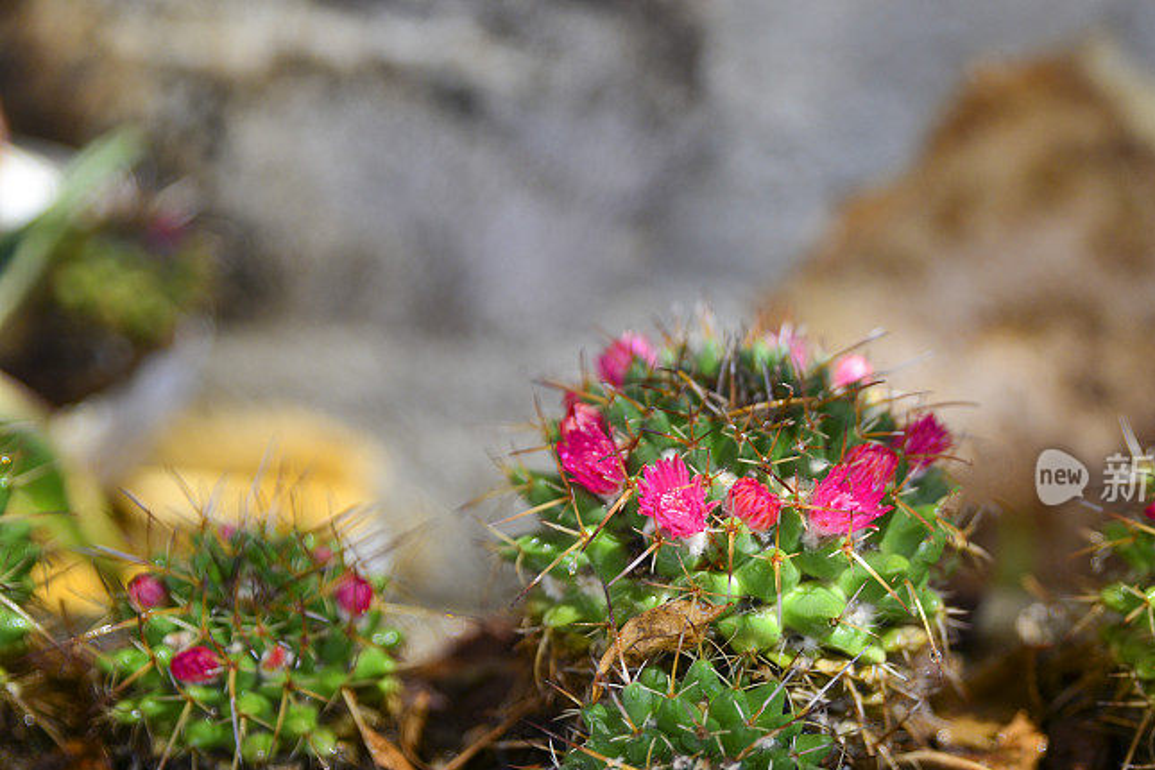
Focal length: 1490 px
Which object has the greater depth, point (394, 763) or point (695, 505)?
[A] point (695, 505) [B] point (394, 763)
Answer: B
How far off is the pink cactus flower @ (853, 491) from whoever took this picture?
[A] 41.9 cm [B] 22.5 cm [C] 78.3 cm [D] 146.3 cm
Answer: B
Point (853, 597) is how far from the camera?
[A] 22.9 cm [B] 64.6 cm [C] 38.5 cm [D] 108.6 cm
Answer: A
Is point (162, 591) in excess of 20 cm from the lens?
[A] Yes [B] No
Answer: A
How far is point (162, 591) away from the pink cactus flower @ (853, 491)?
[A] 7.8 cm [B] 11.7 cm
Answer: B
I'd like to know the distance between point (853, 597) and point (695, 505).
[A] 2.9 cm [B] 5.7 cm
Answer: A
